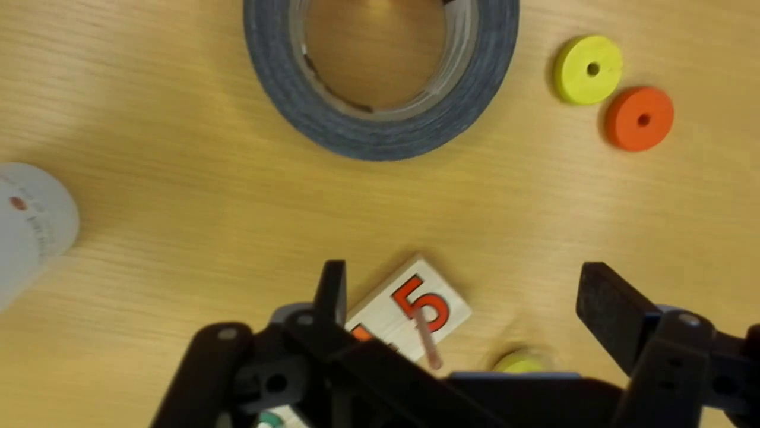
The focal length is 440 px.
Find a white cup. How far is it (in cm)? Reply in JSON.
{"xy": [38, 207], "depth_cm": 22.2}
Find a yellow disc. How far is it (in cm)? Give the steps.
Pixel: (589, 60)
Edge pixels: (588, 36), (588, 104)
Span in pixels = 104 - 36 = 68 px
True span ≈ 3.6 cm
Depth = focal length * true span / span in pixels = 440 * 3.6 / 68 = 23.3 cm
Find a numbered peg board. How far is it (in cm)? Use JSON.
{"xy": [415, 289], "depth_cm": 27.3}
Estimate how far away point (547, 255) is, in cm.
28.7
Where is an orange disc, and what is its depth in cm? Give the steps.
Pixel: (639, 113)
Edge pixels: (606, 119), (673, 119)
Span in pixels = 673 - 606 = 67 px
True span ≈ 3.8 cm
Depth = focal length * true span / span in pixels = 440 * 3.8 / 67 = 25.0 cm
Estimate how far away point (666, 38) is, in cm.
24.9
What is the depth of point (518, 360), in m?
0.301
